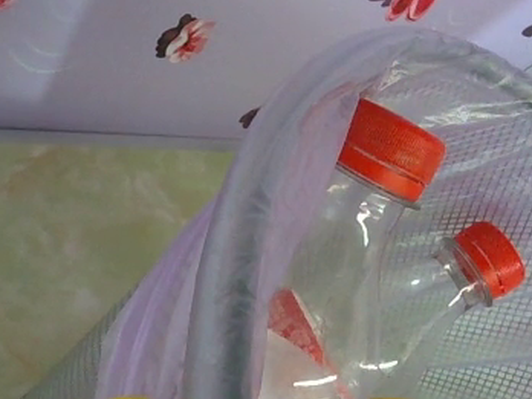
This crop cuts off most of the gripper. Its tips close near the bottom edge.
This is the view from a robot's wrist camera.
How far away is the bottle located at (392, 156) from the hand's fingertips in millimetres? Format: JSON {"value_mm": 80}
